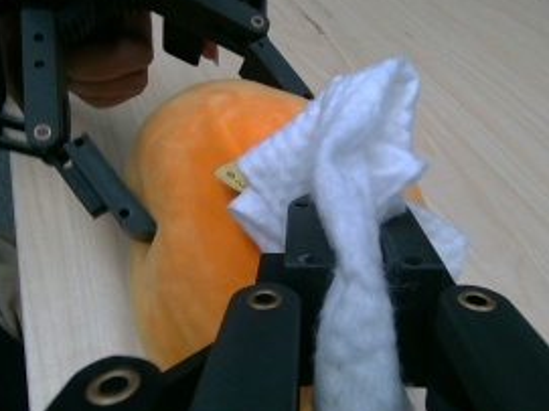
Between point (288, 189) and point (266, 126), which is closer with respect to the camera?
point (288, 189)

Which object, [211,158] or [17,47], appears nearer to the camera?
[211,158]

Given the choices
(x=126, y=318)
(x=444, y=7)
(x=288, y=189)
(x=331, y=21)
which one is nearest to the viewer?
(x=288, y=189)

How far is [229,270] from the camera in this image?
110 millimetres

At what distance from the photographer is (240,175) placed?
117 mm

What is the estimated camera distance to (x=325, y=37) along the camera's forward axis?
15.80 inches

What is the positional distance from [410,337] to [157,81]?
12.19 inches

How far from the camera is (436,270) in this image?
7.5cm

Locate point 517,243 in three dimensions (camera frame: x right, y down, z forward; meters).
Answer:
(0.142, 0.022, 0.249)

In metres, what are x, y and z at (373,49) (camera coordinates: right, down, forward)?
(0.090, -0.141, 0.391)

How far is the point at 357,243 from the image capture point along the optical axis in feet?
0.266

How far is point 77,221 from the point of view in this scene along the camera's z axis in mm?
248

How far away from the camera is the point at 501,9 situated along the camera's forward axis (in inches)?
18.33

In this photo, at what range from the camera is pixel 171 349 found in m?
0.113

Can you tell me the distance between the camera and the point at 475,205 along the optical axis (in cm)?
26.8

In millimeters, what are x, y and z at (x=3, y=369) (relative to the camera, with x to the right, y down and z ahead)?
(-165, 100, 279)

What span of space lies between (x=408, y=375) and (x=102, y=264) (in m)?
0.190

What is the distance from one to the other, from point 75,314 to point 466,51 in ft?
1.259

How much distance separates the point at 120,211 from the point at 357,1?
16.17 inches

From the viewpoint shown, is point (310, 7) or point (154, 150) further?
point (310, 7)

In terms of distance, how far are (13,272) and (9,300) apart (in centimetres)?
2.1

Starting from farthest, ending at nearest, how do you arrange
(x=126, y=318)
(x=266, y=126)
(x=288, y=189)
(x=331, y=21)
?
(x=331, y=21) → (x=126, y=318) → (x=266, y=126) → (x=288, y=189)
